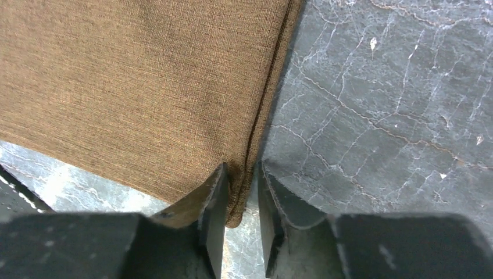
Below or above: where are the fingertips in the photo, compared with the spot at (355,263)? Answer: above
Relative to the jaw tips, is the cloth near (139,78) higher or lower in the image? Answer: higher
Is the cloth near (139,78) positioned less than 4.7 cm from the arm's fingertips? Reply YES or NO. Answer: NO
